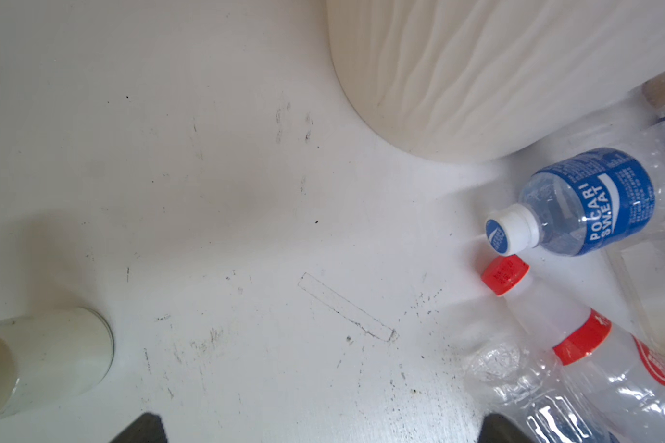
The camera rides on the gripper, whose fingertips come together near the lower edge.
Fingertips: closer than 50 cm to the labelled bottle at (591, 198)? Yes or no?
yes
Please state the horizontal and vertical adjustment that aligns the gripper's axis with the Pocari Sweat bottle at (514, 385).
The sideways and vertical offset from the gripper's axis to the Pocari Sweat bottle at (514, 385) is 12.0 cm to the right and 7.5 cm down.
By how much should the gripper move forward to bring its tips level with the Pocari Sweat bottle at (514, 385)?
The Pocari Sweat bottle at (514, 385) is 8.2 cm ahead.
